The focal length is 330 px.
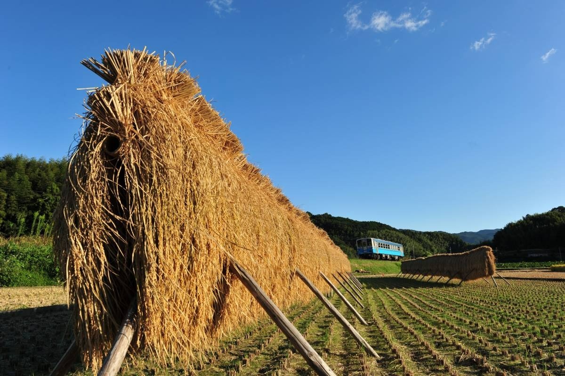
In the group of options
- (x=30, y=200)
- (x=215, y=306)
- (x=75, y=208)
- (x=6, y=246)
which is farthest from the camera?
(x=30, y=200)

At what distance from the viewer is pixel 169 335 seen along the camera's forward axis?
9.34 ft

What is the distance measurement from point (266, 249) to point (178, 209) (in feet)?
9.55

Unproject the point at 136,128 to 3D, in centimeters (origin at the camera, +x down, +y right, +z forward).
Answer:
(-54, -133, 299)

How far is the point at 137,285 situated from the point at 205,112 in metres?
2.36

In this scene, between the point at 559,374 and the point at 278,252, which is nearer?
the point at 559,374

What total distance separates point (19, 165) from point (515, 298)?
46.0 m

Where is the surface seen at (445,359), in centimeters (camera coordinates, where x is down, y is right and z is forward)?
(282, 268, 537)

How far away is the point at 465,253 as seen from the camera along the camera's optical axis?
21906 mm

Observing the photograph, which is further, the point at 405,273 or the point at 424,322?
the point at 405,273

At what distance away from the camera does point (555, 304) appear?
462 inches

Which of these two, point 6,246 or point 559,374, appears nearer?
point 559,374

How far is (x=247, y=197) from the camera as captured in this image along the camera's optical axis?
518 cm

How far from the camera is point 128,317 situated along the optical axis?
2627 millimetres

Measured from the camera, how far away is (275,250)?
656 centimetres

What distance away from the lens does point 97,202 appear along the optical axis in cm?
273

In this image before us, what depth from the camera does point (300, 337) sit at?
11.0ft

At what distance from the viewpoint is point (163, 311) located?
2.76 meters

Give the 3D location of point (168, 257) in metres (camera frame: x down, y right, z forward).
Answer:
(0.60, -0.99, 2.85)

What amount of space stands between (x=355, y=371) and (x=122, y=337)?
357 centimetres

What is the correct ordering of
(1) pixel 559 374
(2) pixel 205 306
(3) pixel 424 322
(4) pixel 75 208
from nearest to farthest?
1. (4) pixel 75 208
2. (2) pixel 205 306
3. (1) pixel 559 374
4. (3) pixel 424 322

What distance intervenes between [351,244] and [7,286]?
229 feet

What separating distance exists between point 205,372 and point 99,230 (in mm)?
3015
